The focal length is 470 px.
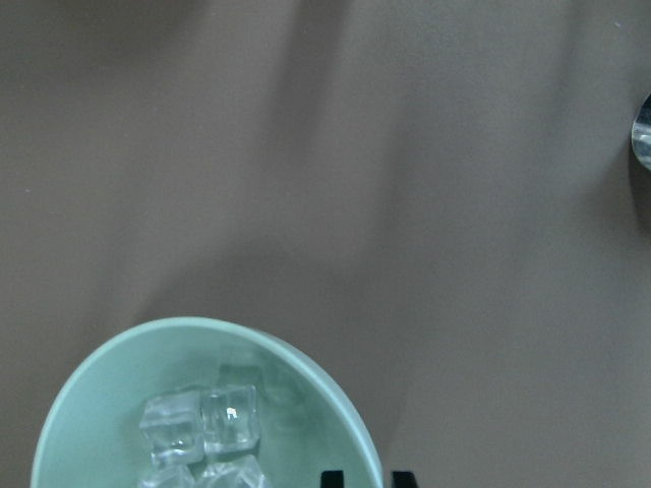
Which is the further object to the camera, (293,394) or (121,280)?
(121,280)

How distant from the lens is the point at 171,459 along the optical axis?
0.201 m

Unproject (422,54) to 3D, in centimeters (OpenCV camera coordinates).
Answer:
(4.6, -9.1, 22.8)

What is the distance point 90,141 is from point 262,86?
90 millimetres

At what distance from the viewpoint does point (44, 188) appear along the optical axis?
0.765ft

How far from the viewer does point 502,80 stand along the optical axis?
224 mm

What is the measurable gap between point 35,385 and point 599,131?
0.293 metres

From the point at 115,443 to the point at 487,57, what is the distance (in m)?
0.240

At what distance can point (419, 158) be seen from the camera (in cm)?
22.4

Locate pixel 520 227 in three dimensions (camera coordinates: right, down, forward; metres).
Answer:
(0.090, -0.007, 0.218)

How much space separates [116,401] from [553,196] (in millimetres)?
211

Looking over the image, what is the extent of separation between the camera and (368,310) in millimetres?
219

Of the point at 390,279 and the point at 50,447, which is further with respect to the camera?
the point at 390,279

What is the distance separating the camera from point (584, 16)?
0.225 meters

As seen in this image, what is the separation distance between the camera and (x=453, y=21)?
0.228 metres

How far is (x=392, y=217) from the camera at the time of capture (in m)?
0.222

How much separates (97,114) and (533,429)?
256mm

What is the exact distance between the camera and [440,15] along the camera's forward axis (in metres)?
0.229

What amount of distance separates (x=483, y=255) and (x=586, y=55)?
0.108 m

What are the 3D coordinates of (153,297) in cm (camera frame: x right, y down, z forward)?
(-8.3, 2.6, 22.5)

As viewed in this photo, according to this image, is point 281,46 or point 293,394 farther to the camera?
point 281,46
